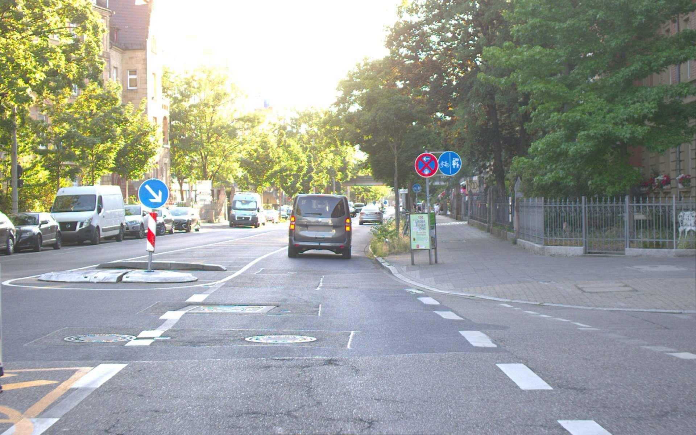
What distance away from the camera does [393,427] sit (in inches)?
332

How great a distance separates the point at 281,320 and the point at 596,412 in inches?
293

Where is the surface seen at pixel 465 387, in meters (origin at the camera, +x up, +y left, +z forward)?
(-1.42, -0.98, 10.18)

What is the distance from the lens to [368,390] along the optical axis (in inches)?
397

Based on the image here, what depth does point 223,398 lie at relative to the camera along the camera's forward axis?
9.66 metres

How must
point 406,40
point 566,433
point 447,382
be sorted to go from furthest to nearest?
point 406,40
point 447,382
point 566,433

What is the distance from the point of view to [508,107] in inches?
1953

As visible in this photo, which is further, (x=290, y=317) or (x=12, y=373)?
(x=290, y=317)

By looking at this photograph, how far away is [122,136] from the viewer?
5583 centimetres

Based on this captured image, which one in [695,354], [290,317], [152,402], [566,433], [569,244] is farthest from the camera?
[569,244]

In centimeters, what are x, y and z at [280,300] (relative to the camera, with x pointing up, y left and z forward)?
(-136, 102, 1943)

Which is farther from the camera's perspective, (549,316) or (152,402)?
(549,316)

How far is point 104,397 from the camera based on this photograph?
9.67 m

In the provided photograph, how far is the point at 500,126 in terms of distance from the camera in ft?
158

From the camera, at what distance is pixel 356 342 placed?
13.6 meters

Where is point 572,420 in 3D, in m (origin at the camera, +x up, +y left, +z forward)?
(-1.44, -1.58, 8.65)

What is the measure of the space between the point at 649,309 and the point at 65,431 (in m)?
11.4

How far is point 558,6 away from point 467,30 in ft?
24.4

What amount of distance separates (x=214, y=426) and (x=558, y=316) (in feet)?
30.7

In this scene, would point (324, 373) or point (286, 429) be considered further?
point (324, 373)

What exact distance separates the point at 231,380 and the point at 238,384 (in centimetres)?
30

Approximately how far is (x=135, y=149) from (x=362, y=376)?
58.0 metres

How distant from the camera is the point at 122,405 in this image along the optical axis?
30.4 feet
